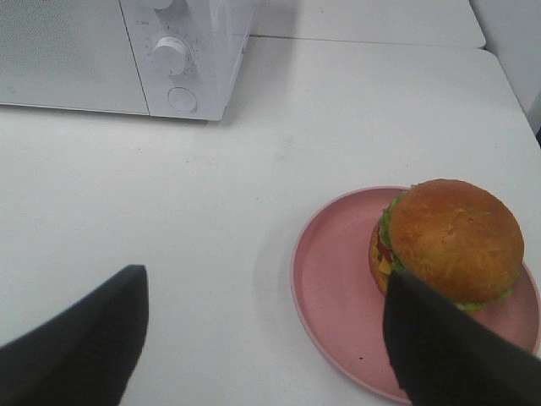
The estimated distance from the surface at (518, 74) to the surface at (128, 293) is 64.3 centimetres.
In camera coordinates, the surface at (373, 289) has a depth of 39.2 centimetres.
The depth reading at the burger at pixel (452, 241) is 29.5 centimetres.
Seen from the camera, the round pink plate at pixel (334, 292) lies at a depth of 38.9 centimetres.
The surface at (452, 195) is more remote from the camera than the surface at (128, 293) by 21.7 centimetres.
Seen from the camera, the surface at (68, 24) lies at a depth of 45.2 centimetres.
